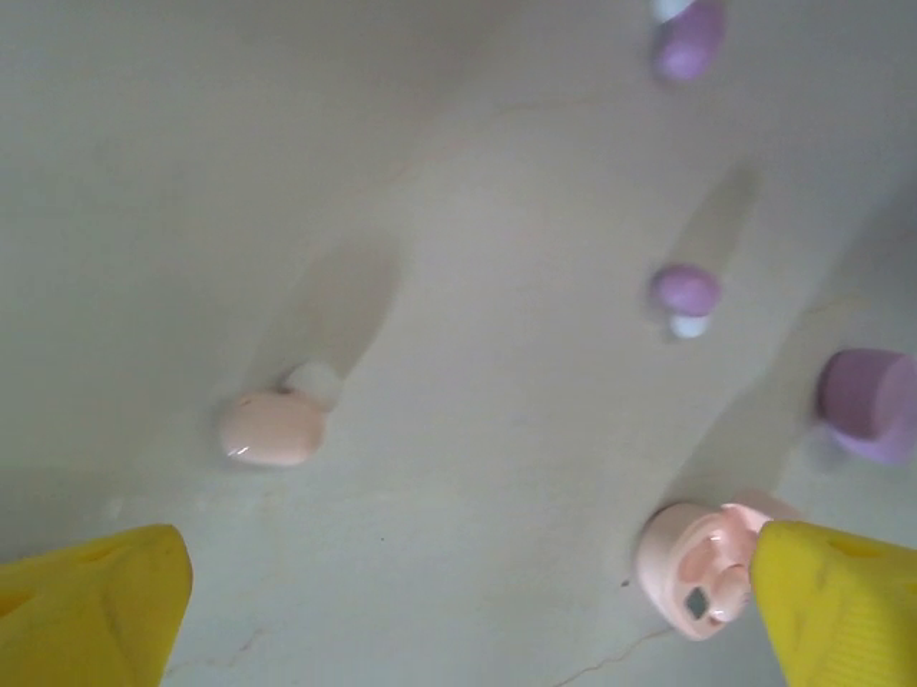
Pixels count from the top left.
the tiny pale pink plastic earbud located at (272,428) fingertip range	0.056 metres
measured fingertip distance to the small pink oval charging case located at (695,550)	0.137 metres
